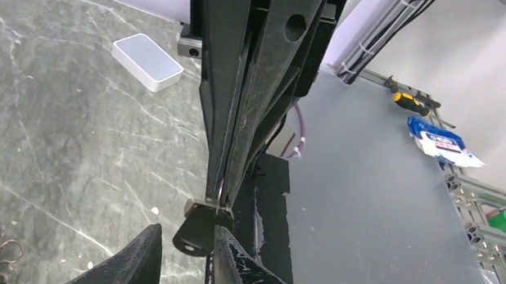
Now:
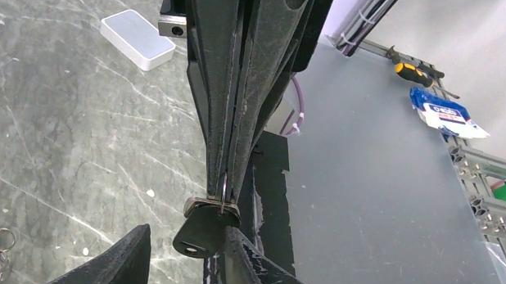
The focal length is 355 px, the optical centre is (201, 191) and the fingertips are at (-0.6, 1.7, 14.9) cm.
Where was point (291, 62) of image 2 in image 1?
[292, 87]
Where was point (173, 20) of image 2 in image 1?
[191, 42]
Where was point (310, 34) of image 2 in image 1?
[311, 64]
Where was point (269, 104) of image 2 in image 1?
[269, 123]
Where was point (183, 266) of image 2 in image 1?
[185, 283]
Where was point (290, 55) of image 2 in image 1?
[291, 80]
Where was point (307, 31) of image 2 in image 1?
[308, 61]
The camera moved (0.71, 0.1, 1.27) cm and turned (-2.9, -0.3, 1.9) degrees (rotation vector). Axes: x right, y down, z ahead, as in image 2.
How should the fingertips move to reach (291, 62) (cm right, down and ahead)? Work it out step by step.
In image 1: (292, 87)
Lens distortion: small
With the camera's turn undone = (292, 87) rotated by (2.9, 0.3, -1.9) degrees = (292, 64)
Shift in y = 64 - 62 = 2 px, too small to triangulate
Estimated depth ~ 17.1 cm
Right of the camera = (x - centre x) * depth / focal length = (291 - 201) * 17.1 / 355 = 4.3 cm
Down from the camera = (y - centre y) * depth / focal length = (62 - 191) * 17.1 / 355 = -6.2 cm
From the fingertips = (right, down, depth) - fingertips = (4.3, -6.2, 17.1) - (-0.6, 1.7, 14.9) = (4.9, -7.9, 2.2) cm
Is that point where the fingertips would close? no
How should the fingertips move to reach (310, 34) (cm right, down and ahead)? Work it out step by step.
In image 1: (311, 64)
Lens distortion: small
With the camera's turn undone = (311, 64) rotated by (2.9, 0.3, -1.9) degrees = (311, 39)
Shift in y = 39 - 34 = 5 px, too small to triangulate
Estimated depth ~ 16.0 cm
Right of the camera = (x - centre x) * depth / focal length = (310 - 201) * 16.0 / 355 = 4.9 cm
Down from the camera = (y - centre y) * depth / focal length = (34 - 191) * 16.0 / 355 = -7.1 cm
From the fingertips = (right, down, depth) - fingertips = (4.9, -7.1, 16.0) - (-0.6, 1.7, 14.9) = (5.5, -8.8, 1.1) cm
Is that point where the fingertips would close? no
